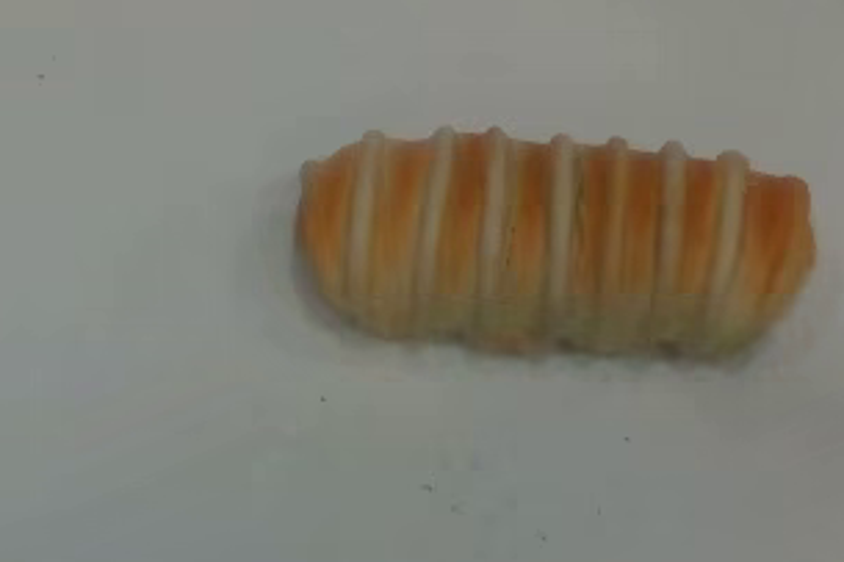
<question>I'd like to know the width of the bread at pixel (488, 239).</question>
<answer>Around 56 millimetres</answer>
